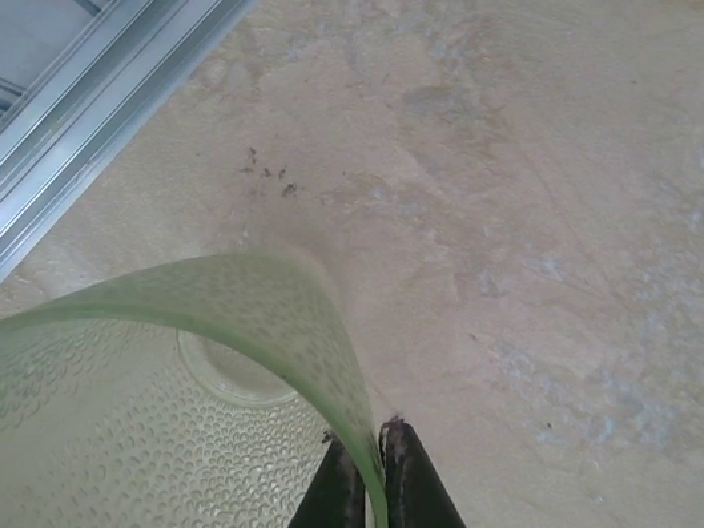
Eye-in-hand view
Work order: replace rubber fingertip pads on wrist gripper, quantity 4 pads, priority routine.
Q1. Need the closer of the point at [571, 59] and the yellow-green cup at [147, 420] to the camera.
A1. The yellow-green cup at [147, 420] sits closer.

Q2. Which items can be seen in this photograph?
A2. Cup, gripper jaws, metal rail, mottled beige surface

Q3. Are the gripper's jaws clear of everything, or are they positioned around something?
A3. Positioned around the cup's wall

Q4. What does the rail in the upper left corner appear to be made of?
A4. It appears to be made of silver-coloured metal, possibly aluminium.

Q5. I want to know how far the point at [317, 500] is from the camera. (Unit: cm)
A5. Somewhere near 6.4 centimeters.

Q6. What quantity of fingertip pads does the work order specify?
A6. The work order specifies 4 pads.

